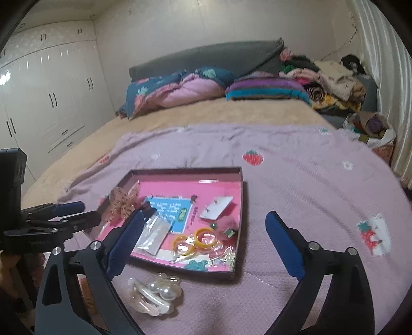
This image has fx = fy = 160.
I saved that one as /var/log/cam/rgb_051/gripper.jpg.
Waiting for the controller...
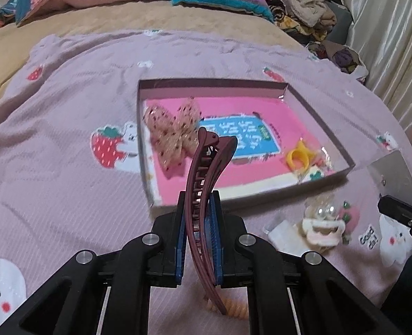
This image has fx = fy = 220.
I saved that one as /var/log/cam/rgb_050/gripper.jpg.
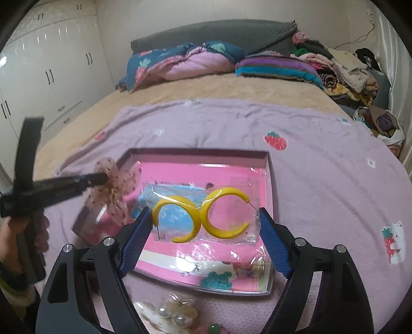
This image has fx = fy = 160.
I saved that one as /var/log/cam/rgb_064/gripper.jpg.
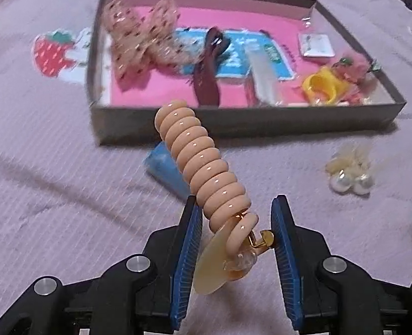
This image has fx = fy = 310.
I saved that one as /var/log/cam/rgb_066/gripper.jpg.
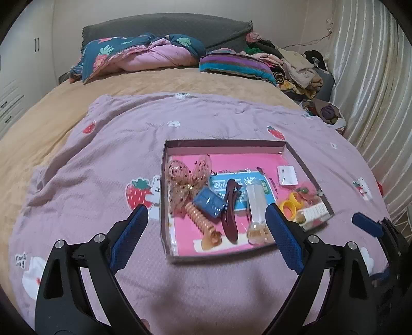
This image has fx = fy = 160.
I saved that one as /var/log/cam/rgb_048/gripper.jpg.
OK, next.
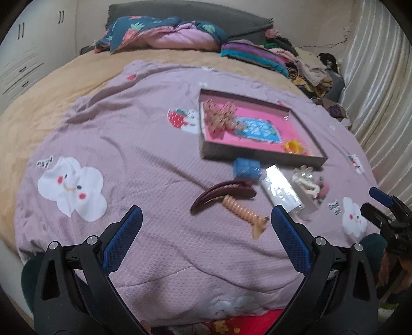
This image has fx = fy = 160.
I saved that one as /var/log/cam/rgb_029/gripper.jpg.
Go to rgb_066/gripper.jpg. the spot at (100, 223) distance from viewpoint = 18.6 centimetres
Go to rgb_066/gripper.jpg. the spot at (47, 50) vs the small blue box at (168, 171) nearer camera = The small blue box at (168, 171)
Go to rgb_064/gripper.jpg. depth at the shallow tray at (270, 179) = 22.7 centimetres
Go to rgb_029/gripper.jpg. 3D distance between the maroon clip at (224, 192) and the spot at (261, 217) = 6.3 centimetres
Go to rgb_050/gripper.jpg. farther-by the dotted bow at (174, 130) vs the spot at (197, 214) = 17.0 centimetres
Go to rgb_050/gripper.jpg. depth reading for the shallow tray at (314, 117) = 35.2 centimetres
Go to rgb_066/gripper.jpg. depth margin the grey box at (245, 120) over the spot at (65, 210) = 4.3 centimetres
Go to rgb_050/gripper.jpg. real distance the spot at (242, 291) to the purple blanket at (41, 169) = 27.7 centimetres
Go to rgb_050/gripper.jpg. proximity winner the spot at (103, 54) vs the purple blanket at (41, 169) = The purple blanket at (41, 169)
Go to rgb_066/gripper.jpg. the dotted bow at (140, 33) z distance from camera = 26.2 centimetres
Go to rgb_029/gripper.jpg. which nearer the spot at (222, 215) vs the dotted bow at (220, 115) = The spot at (222, 215)
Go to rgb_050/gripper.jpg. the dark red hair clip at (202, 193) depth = 10.4 centimetres
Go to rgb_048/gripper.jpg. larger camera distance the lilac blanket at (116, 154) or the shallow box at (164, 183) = The lilac blanket
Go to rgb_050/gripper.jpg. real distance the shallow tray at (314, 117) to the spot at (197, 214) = 34.4 centimetres
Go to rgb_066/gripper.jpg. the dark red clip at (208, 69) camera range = 25.2 centimetres
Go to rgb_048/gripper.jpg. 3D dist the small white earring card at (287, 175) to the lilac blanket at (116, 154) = 37.0 centimetres
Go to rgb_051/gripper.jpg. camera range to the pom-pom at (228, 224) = 22.2 centimetres
